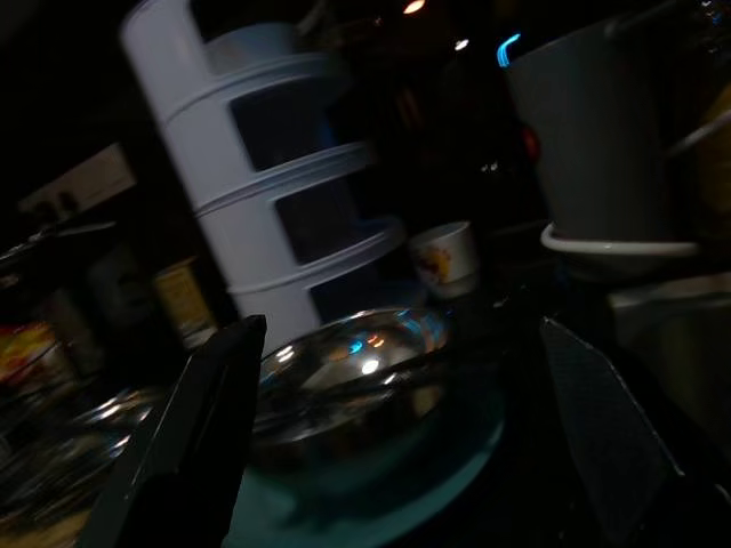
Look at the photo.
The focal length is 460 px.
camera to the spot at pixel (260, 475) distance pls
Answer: 26.8 cm
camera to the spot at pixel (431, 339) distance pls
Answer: 30.9 cm
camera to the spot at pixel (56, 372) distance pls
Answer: 86.8 cm
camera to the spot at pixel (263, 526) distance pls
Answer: 28.6 cm
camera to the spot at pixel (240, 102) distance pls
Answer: 48.1 cm
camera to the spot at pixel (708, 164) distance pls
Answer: 46.0 cm
